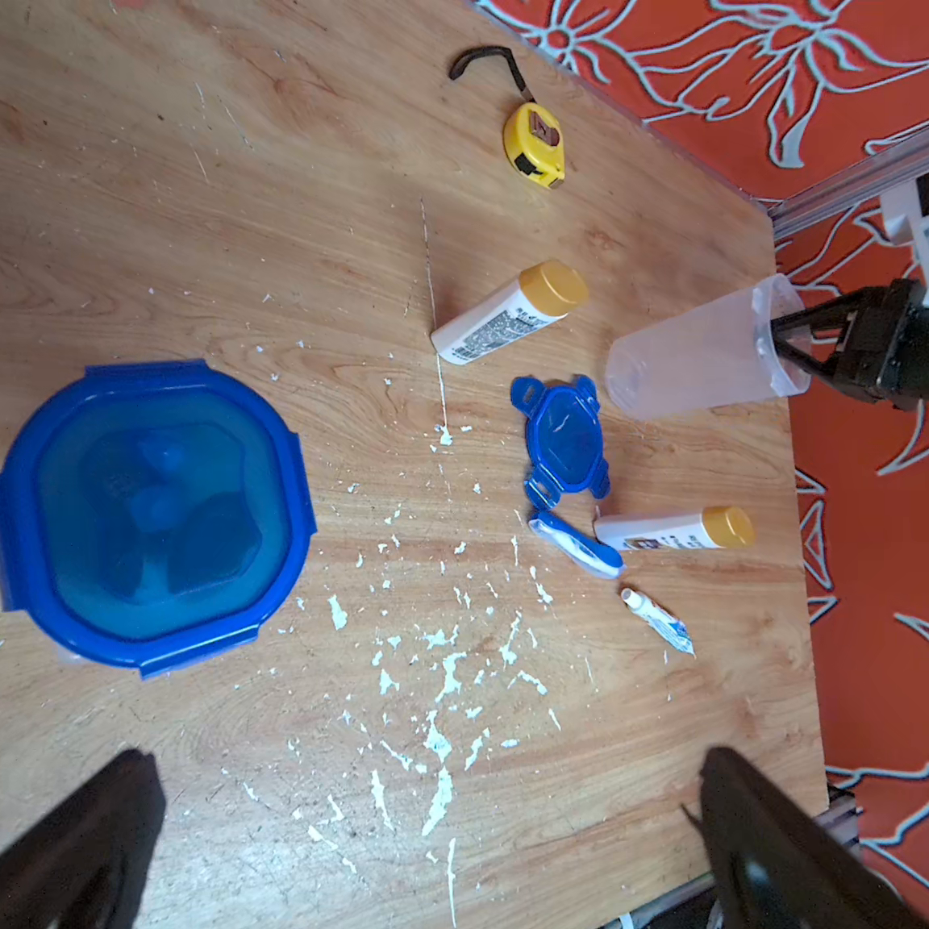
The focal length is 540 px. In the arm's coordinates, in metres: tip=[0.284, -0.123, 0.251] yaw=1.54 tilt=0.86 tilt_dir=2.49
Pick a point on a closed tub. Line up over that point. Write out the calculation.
Closed tub: pixel (147, 510)
Spot straight below the gripper: (181, 646)
Error right in the image: about -0.038 m
Error up in the image: about 0.051 m
Image right, in the arm's axes = (cos(yaw), sin(yaw)) = (cos(1.54), sin(1.54)) = (0.031, 1.000)
Image up, in the arm's axes = (-sin(yaw), cos(yaw)) = (-1.000, 0.031)
Move = error right * image right + error up * image up = -0.038 * (0.031, 1.000) + 0.051 * (-1.000, 0.031) = (-0.052, -0.036) m
New position = tip + move = (0.284, -0.123) + (-0.052, -0.036) = (0.232, -0.159) m
Length of the move = sqrt((-0.052)^2 + (-0.036)^2) = 0.063 m
Lined up to begin with (within 0.02 m)? 0.063 >= 0.02, so no
